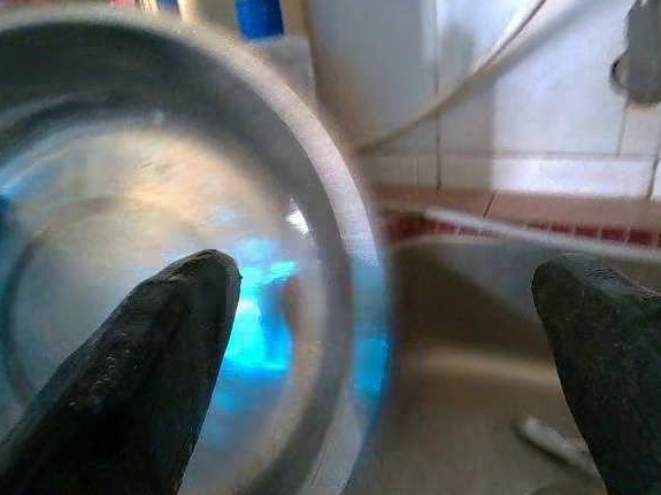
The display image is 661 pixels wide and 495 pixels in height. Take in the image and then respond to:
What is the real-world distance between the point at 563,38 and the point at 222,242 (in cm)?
36.3

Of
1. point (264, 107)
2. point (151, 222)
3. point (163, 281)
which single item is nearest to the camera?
point (163, 281)

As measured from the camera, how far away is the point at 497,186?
449mm

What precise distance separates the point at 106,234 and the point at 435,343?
0.350 metres

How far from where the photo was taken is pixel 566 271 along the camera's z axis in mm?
87

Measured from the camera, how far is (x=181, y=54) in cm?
12.2

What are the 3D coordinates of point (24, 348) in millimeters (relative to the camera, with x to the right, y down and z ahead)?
(-93, 31, 143)

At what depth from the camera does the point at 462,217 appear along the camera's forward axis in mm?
404

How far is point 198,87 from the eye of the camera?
12.9cm

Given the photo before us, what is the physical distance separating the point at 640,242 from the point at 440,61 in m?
0.229

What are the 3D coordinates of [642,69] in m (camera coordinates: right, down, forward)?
(0.212, -0.121, 0.304)

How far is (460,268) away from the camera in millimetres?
406

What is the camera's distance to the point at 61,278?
14.5cm

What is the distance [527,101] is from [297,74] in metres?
0.220

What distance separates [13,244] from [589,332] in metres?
0.165

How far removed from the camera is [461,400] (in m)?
0.412

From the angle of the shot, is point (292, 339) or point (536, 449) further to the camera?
point (536, 449)

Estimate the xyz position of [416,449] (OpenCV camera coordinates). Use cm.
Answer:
(7.1, 16.7, 37.9)

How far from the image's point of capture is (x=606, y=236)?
358 millimetres

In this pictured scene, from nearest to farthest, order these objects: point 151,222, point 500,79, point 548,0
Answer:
point 151,222 < point 548,0 < point 500,79

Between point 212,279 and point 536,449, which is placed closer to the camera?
point 212,279

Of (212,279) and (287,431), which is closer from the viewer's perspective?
(212,279)
